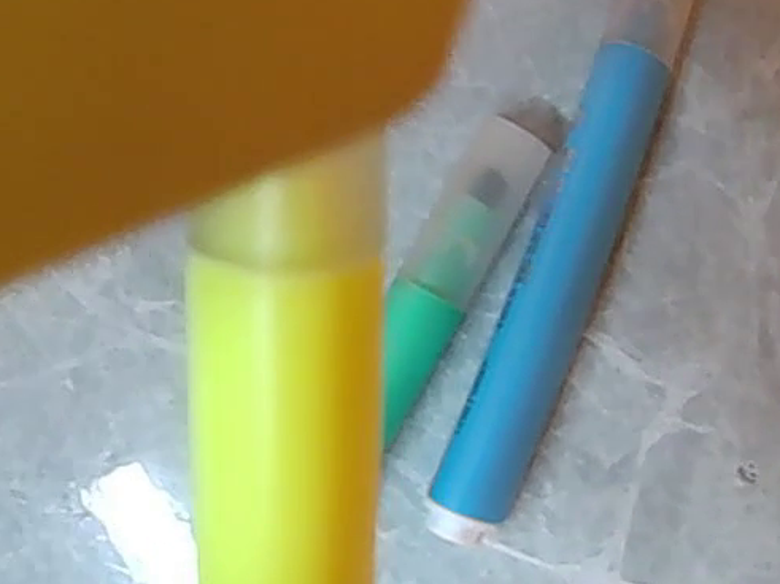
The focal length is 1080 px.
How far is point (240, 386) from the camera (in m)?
0.077
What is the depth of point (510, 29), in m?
0.217
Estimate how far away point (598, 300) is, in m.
0.198
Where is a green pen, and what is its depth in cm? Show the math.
Location: (494, 178)
Opposite edges: (414, 247), (482, 284)
Size in pixels = √((482 - 414)² + (284 - 247)²) = 77 px
True size ≈ 1.5 cm
Depth = focal length × true size / size in pixels = 1080 × 1.5 / 77 = 21.0 cm
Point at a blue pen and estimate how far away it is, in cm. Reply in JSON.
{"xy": [544, 319], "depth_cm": 19.1}
